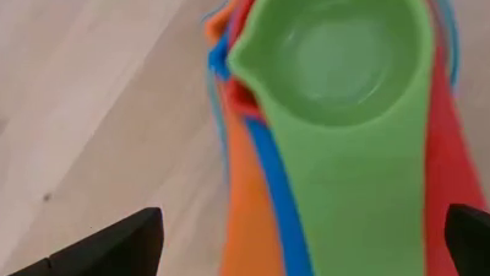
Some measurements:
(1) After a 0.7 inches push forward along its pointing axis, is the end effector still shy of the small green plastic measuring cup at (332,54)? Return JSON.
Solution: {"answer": true}
